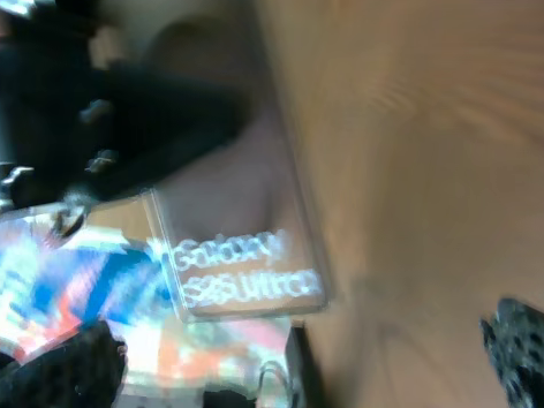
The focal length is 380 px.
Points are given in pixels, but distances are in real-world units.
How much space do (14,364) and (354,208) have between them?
441 millimetres

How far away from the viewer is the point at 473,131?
11.64 inches

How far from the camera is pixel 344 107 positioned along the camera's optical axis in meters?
0.66

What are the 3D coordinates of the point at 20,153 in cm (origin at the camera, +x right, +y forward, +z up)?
(-10.1, 15.5, 2.0)

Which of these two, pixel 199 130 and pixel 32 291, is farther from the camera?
pixel 32 291

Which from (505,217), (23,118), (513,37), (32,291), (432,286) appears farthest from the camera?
(32,291)

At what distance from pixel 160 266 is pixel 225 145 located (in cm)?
89.8

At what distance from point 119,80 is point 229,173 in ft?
0.20

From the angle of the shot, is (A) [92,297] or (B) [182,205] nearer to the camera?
(B) [182,205]

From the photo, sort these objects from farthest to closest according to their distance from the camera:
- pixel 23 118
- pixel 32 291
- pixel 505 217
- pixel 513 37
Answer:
1. pixel 32 291
2. pixel 513 37
3. pixel 505 217
4. pixel 23 118

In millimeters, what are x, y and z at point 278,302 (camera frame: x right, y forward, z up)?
(3, 170, -45)

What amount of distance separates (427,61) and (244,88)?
311mm

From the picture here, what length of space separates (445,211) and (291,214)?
209mm

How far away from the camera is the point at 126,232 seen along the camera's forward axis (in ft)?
3.13

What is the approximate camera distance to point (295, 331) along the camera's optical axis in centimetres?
64.6

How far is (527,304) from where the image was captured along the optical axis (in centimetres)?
21.7

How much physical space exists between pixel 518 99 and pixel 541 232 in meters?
0.10

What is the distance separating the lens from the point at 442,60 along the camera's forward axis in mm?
364

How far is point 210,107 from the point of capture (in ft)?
0.52

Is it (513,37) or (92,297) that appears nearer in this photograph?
(513,37)

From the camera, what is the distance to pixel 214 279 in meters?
0.18

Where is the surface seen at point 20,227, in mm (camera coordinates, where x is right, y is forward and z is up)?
(-616, 941, -58)

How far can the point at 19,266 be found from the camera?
0.97m
